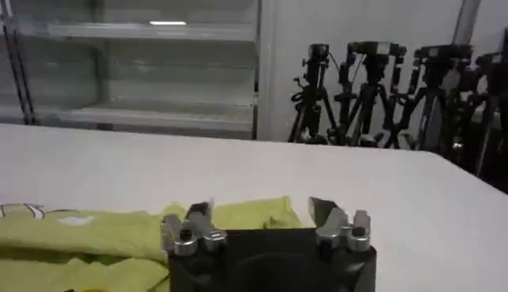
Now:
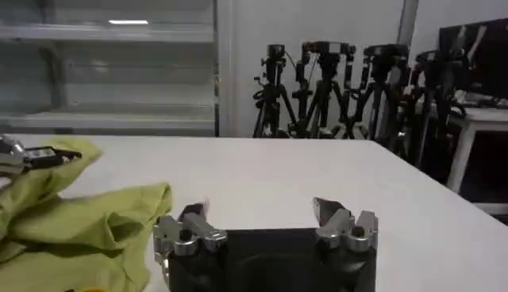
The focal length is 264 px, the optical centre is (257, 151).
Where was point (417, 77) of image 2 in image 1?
[476, 82]
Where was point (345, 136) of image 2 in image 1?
[389, 144]
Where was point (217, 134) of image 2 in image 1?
[254, 136]
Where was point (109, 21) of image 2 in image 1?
[151, 22]
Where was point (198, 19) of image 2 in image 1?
[239, 19]
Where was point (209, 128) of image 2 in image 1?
[245, 129]
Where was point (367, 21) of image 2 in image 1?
[419, 21]
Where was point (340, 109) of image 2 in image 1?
[384, 115]
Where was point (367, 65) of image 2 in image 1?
[418, 68]
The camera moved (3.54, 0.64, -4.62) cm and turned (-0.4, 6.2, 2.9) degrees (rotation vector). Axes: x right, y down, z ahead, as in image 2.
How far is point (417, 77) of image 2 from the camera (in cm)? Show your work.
Match in image 1: (476, 82)
Lens distortion: small
Without the rotation = (476, 82) rotated by (0.4, -6.2, -2.9) degrees = (429, 76)
Shift in x = 429 − 417 = 12 px
Pixels from centre = 429 − 257 = 172 px
Depth = (focal length × move right − pixels from centre × move ahead) / shift = (264 × 3.54 − 172 × (-4.62)) / 12 = (934.56 − (-794.64)) / 12 = 1729.2 / 12 = 144.1 cm
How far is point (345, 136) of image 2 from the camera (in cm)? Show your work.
Match in image 1: (389, 144)
Lens distortion: small
Without the rotation = (389, 144) rotated by (0.4, -6.2, -2.9) degrees = (355, 137)
Shift in x = 355 − 345 = 10 px
Pixels from centre = 355 − 257 = 98 px
Depth = (focal length × move right − pixels from centre × move ahead) / shift = (264 × 3.54 − 98 × (-4.62)) / 10 = (934.56 − (-452.76)) / 10 = 1387.32 / 10 = 138.7 cm
